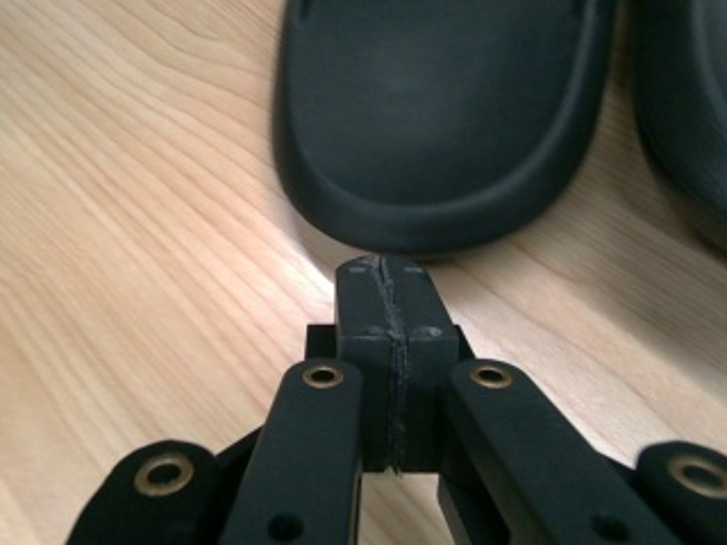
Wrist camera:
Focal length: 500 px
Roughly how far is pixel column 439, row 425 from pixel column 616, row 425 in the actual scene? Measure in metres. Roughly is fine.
0.06
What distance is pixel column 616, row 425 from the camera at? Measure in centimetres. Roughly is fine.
12
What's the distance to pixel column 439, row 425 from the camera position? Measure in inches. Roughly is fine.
3
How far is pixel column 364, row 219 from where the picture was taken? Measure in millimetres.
111
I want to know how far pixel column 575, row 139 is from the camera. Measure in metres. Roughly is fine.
0.11
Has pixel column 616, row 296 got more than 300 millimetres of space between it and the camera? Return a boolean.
False
